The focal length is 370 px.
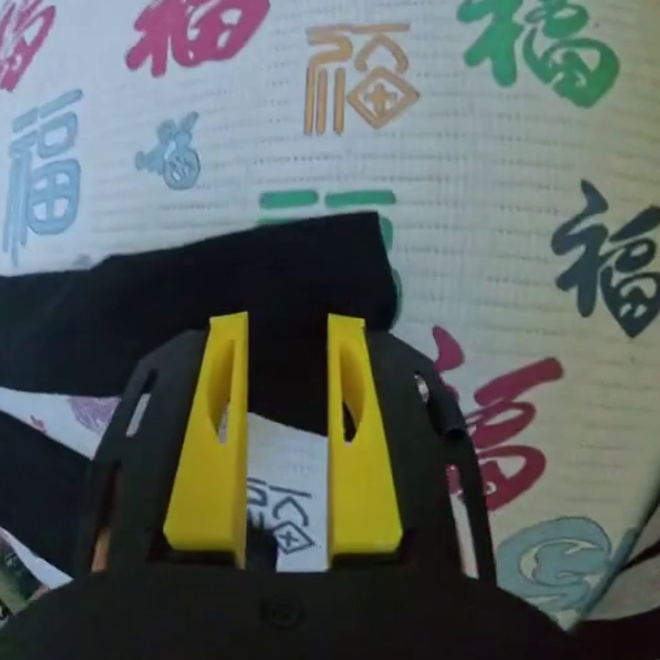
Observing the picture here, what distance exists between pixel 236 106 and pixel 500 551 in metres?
0.439

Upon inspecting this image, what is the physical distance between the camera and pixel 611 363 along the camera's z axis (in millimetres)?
231

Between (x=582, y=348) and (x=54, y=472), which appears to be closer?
(x=582, y=348)

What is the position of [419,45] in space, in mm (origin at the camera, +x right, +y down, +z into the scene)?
(73, -210, 225)

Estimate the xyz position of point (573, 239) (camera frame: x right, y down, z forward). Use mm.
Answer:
(171, -62, 225)

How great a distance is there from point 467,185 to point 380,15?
0.503ft

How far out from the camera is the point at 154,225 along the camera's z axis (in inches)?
11.38

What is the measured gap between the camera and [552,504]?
0.849ft

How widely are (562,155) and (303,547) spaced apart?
385mm

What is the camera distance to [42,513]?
1.317ft

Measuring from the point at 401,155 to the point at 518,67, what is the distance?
4.57 inches

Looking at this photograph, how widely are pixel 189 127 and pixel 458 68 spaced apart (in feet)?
0.720

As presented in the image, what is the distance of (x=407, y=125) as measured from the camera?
23.9 cm

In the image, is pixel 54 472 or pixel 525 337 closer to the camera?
pixel 525 337

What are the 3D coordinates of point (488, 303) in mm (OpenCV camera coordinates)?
(112, -18, 248)

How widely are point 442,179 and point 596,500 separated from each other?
28.4 centimetres

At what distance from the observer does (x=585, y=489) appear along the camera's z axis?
25.0cm

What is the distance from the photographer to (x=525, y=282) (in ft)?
0.785

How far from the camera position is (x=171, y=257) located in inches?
11.40

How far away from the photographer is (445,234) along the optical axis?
247mm
